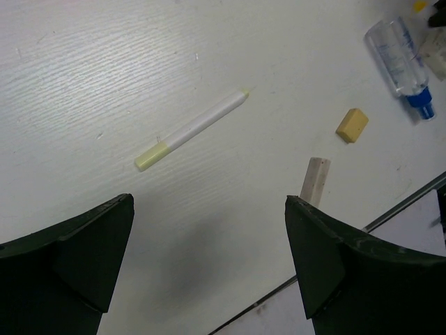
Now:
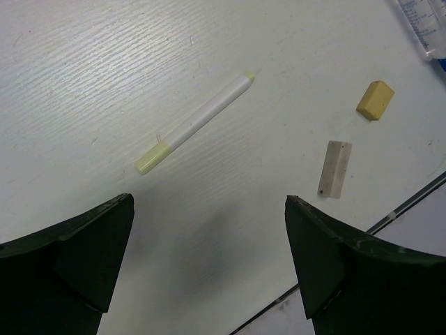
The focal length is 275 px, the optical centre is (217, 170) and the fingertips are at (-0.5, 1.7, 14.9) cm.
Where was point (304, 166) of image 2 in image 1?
[287, 178]
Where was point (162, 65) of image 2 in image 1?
[168, 75]
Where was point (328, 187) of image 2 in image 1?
[308, 198]
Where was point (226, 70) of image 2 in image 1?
[224, 85]
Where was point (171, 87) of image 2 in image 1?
[175, 95]
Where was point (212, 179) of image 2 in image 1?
[204, 182]
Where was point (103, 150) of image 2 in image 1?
[107, 145]
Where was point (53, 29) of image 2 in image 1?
[75, 33]
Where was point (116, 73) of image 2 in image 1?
[127, 77]
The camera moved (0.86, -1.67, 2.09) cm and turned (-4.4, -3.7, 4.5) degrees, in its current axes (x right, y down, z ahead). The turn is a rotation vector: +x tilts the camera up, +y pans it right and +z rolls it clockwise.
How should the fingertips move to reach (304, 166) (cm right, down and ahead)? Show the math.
In image 1: (287, 178)
Lens distortion: small
With the camera's turn undone = (287, 178) rotated by (4.4, 3.7, -4.5) degrees = (306, 150)
Disparity in y = 150 − 166 = -16 px
Pixels from centre = 150 − 170 = -20 px
Depth = (focal length × move down − pixels from centre × move ahead) / disparity = (275 × (-1.67) − (-20) × 2.09) / (-16) = (-459.25 − (-41.8)) / (-16) = -417.45 / (-16) = 26.1 cm
Right of the camera = (x − centre x) × depth / focal length = (304 − 217) × 26.1 / 275 = 8.3 cm
Down from the camera = (y − centre y) × depth / focal length = (166 − 170) × 26.1 / 275 = -0.4 cm
From the fingertips = (right, down, depth) − fingertips = (8.3, -0.4, 26.1) − (-0.5, 1.7, 14.9) = (8.8, -2.1, 11.2) cm
Between the fingers? no
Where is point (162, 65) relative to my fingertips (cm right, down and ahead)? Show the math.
In image 1: (168, 75)
Lens distortion: small
With the camera's turn undone = (168, 75) rotated by (4.4, 3.7, -4.5) degrees = (177, 55)
Disparity in x = 177 − 162 = 15 px
Pixels from centre = 177 − 217 = -40 px
Depth = (focal length × move right − pixels from centre × move ahead) / disparity = (275 × 0.86 − (-40) × 2.09) / 15 = (236.5 − (-83.6)) / 15 = 320.1 / 15 = 21.3 cm
Right of the camera = (x − centre x) × depth / focal length = (162 − 217) × 21.3 / 275 = -4.3 cm
Down from the camera = (y − centre y) × depth / focal length = (65 − 170) × 21.3 / 275 = -8.1 cm
From the fingertips = (right, down, depth) − fingertips = (-4.3, -8.1, 21.3) − (-0.5, 1.7, 14.9) = (-3.8, -9.8, 6.4) cm
Between the fingers? no
